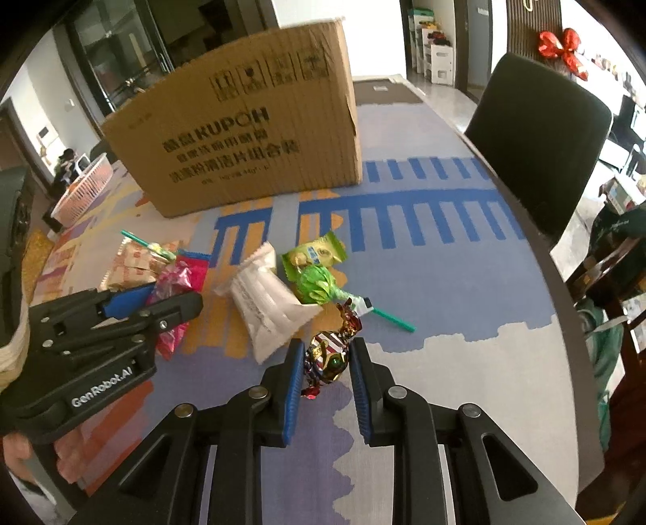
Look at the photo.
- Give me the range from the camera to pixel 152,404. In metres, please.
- Roughly 0.139 m from the viewpoint.
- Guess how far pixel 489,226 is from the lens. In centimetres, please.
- 16.9 cm.
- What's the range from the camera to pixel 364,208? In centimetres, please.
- Close to 19.9 cm.
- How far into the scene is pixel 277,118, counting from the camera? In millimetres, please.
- Roughly 153 mm.
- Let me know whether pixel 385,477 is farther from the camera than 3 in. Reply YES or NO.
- YES
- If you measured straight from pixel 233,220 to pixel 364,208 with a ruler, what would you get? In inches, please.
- Approximately 4.9 in.
